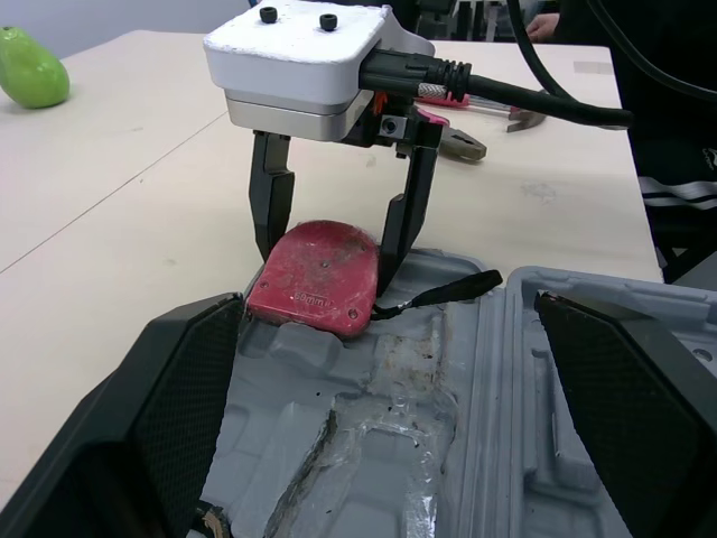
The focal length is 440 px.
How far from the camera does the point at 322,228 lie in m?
0.235

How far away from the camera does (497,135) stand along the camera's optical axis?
39.8 cm

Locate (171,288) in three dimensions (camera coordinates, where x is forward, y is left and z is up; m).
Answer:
(0.267, 0.112, -0.011)

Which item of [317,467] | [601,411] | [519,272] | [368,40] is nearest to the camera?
[601,411]

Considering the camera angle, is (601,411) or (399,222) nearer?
(601,411)

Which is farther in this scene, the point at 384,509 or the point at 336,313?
the point at 336,313

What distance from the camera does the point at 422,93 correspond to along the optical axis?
0.135 metres

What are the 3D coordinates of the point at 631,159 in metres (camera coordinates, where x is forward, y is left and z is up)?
(0.351, -0.226, 0.091)

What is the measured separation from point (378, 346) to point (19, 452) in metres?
0.165

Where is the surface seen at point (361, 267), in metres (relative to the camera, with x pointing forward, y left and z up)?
(0.219, -0.003, 0.002)

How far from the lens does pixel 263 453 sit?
0.555ft

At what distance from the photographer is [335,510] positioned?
0.496 ft

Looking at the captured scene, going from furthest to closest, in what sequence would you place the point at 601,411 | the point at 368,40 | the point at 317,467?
1. the point at 317,467
2. the point at 368,40
3. the point at 601,411

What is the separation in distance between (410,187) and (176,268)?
0.548 feet

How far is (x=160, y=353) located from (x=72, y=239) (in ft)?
1.032

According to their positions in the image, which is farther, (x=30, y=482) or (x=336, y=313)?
(x=336, y=313)

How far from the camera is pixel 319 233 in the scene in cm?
23.4

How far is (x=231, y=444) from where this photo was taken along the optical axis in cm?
17.4

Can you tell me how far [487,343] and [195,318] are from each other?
15.5cm

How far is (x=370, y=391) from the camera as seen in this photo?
189mm

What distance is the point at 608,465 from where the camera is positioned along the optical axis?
0.243 feet

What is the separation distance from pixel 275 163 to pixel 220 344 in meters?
0.153

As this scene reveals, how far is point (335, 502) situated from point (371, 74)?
144 millimetres
